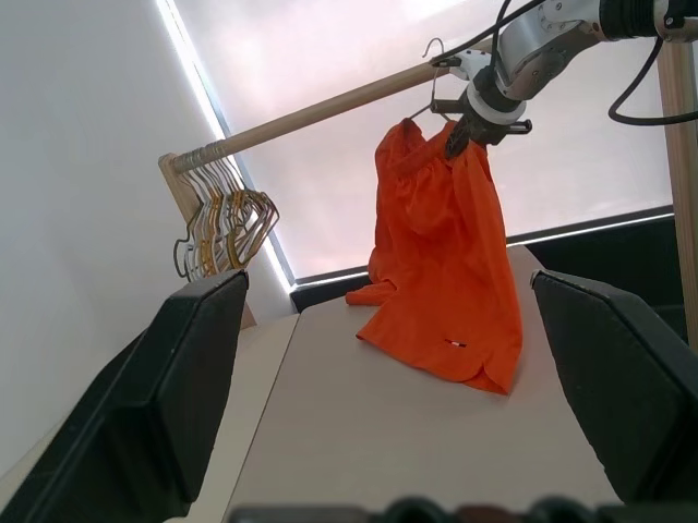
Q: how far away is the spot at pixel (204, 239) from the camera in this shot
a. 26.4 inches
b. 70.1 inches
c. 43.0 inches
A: a.
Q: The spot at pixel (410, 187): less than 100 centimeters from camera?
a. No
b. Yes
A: b.
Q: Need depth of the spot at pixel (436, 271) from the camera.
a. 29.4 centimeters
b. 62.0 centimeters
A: b.
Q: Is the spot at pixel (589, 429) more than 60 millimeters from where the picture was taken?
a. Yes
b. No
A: a.
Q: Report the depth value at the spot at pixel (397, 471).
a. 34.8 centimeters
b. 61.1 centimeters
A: a.
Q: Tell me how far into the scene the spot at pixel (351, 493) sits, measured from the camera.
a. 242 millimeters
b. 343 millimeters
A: b.
